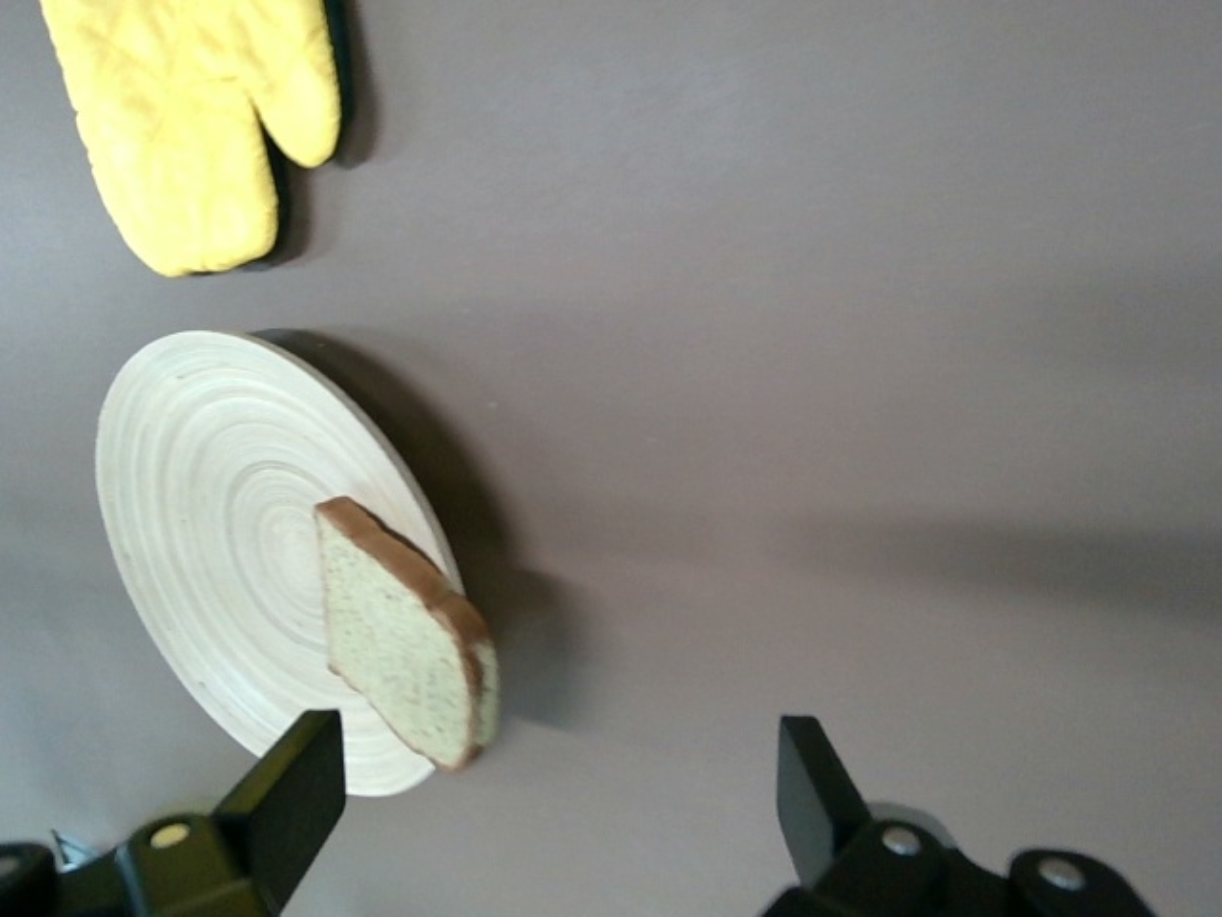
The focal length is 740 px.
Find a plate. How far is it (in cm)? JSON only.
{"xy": [226, 434], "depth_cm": 43.3}
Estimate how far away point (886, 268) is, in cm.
26.9
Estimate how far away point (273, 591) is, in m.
0.473
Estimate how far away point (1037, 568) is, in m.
0.279
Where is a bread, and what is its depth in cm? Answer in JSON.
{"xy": [409, 640], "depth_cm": 36.3}
